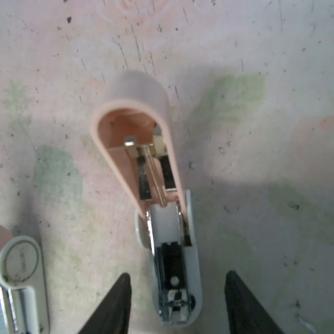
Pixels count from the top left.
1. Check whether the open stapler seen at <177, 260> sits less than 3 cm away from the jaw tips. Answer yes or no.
Yes.
